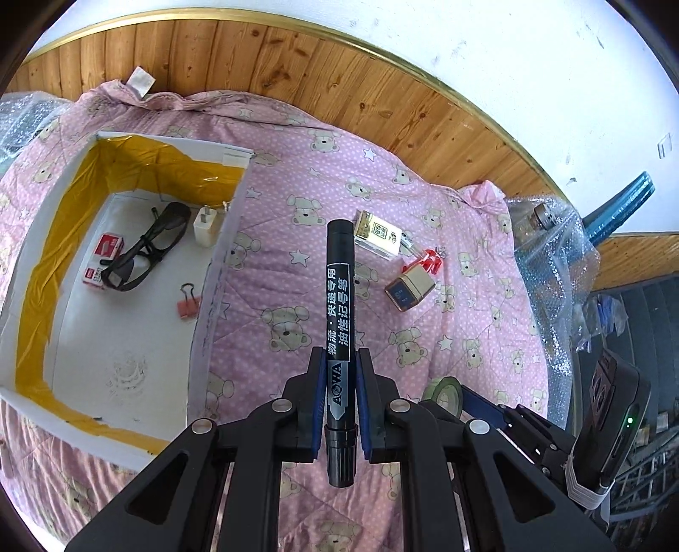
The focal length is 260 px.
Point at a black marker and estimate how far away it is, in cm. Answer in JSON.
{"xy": [338, 314], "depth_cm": 11.8}
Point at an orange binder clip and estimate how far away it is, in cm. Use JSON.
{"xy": [187, 304], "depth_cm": 26.4}
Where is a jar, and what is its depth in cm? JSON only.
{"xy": [544, 216], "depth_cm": 48.1}
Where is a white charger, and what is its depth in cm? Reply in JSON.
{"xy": [206, 223], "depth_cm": 27.3}
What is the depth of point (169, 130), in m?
0.32
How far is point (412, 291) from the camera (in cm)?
35.5
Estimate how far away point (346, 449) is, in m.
0.10
